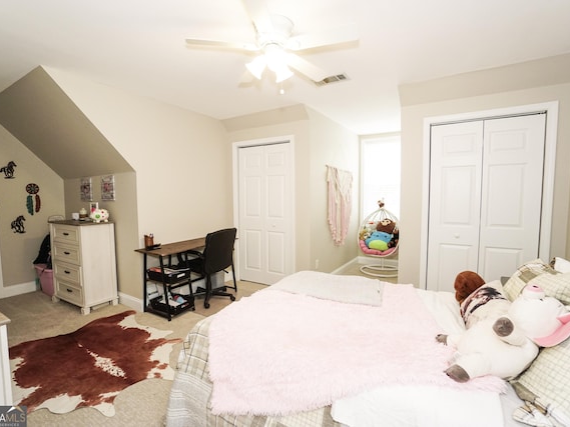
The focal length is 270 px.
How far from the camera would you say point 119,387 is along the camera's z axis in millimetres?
1882

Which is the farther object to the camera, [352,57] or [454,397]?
[352,57]

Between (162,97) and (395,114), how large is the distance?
3.04 meters

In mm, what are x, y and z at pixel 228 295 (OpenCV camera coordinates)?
(-723, 1057, 3512)

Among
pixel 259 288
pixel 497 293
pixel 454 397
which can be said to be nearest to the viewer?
pixel 454 397

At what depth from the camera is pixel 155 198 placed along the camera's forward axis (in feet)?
10.6

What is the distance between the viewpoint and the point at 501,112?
263 centimetres

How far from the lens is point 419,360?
1150 mm

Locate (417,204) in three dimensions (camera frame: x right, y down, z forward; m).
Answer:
(1.46, -0.10, 3.02)

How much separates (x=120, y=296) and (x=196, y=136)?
2.26m

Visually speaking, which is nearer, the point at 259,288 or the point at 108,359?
the point at 108,359

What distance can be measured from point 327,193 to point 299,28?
2480 millimetres

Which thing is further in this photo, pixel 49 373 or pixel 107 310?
pixel 107 310

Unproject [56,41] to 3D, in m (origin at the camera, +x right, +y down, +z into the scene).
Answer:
(-1.69, -1.27, 2.01)

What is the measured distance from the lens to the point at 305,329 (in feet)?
4.71

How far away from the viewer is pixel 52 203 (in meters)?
3.91

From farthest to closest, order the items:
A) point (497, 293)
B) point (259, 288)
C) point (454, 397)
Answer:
point (259, 288) → point (497, 293) → point (454, 397)

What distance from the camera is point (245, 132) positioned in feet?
13.2

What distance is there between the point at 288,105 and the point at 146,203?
208cm

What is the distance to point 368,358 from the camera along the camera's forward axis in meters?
1.18

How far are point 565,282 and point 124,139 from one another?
363cm

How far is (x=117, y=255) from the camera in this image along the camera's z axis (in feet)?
11.0

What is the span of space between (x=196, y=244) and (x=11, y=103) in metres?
2.53
